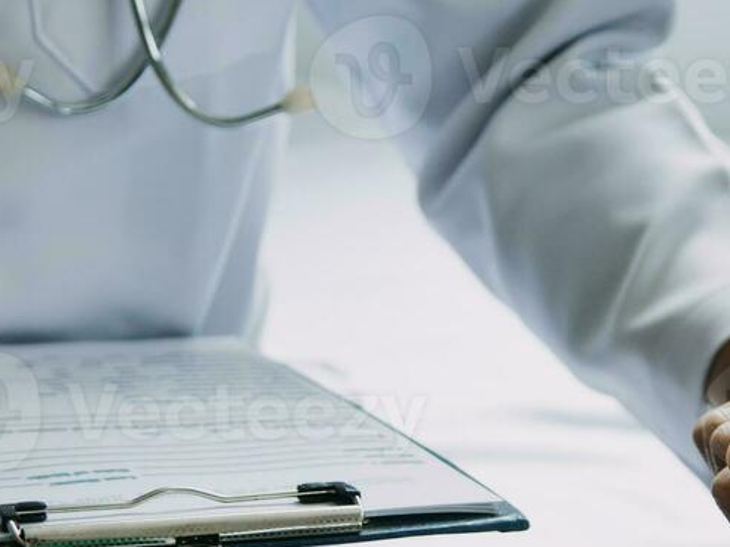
> How long would a straight line from the clipboard clip at pixel (183, 525) to the clipboard at pixel (109, 460) be? Answer in cm. Return JSON.
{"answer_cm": 7.4}
